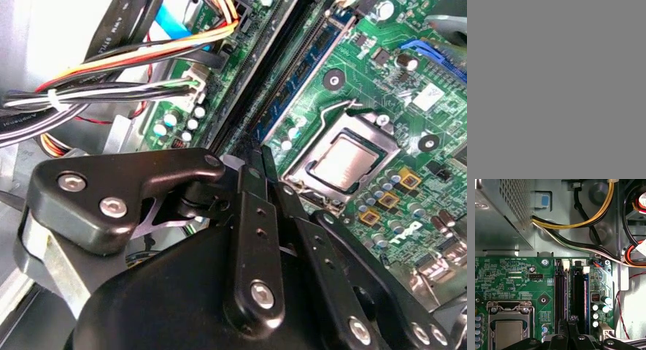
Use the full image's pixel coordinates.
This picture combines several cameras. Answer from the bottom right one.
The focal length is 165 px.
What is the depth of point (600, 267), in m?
0.193
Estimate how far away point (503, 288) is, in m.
0.189
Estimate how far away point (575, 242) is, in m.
0.197
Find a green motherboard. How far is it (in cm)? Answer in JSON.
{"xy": [508, 277], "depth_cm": 19.0}
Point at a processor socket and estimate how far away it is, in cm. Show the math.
Location: (509, 331)
Opposite edges: (488, 328), (534, 326)
Apparent size = √((534 - 488)² + (328 - 326)²) = 46 px
True size ≈ 5.1 cm
Depth = focal length · true size / apparent size = 165 · 5.1 / 46 = 18.3 cm
